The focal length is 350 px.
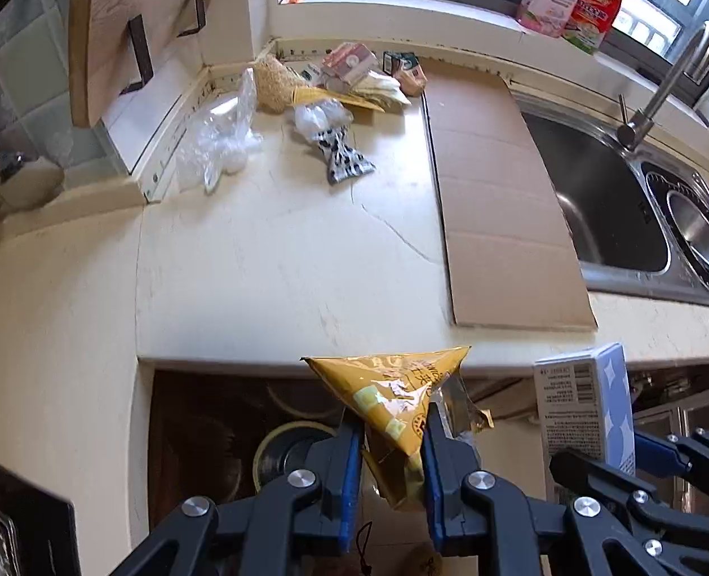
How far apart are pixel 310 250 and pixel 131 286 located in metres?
0.19

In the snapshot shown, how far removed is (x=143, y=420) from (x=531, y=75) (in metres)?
0.78

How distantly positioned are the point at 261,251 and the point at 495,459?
0.94m

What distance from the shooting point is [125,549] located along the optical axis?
0.614 ft

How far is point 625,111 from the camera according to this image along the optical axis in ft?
1.39

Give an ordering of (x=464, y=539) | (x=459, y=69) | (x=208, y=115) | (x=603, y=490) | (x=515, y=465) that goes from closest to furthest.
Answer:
1. (x=464, y=539)
2. (x=603, y=490)
3. (x=208, y=115)
4. (x=459, y=69)
5. (x=515, y=465)

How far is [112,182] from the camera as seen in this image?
317mm

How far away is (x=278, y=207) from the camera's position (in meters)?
0.34

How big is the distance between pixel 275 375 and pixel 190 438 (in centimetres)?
25.7

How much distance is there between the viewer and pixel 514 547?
0.05 m

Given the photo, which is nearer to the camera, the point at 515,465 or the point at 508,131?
the point at 508,131

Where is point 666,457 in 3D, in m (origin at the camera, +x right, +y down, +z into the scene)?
(0.142, 0.073, 0.096)

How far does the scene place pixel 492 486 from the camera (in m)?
0.07

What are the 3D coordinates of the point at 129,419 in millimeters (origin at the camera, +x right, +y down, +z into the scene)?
(-200, 107, 243)

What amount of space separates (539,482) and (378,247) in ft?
3.26

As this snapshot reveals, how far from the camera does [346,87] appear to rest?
393mm

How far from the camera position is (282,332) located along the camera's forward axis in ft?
0.93

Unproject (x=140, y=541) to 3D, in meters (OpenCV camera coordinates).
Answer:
(-0.202, 0.217, 0.205)

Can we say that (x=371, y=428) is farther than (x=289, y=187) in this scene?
No

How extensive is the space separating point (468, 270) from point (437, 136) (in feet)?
0.64

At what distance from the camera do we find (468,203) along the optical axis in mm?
348

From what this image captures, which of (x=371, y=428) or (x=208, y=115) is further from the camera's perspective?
(x=208, y=115)

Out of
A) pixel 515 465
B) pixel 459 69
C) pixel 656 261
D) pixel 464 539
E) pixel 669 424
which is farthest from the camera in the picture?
pixel 515 465
